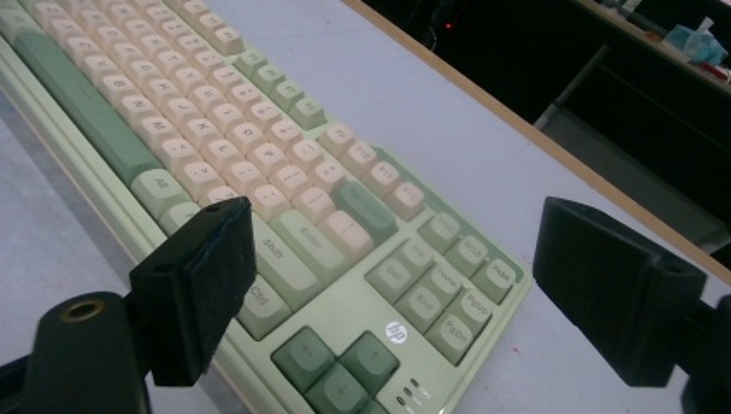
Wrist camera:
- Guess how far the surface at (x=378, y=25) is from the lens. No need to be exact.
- About 53 cm.
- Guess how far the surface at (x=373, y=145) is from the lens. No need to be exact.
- About 25 cm.
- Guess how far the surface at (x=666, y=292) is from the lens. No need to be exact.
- About 6 cm.
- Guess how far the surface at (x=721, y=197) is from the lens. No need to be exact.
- About 133 cm.
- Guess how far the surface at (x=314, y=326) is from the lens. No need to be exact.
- About 16 cm.
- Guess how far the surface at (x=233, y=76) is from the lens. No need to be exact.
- About 23 cm.
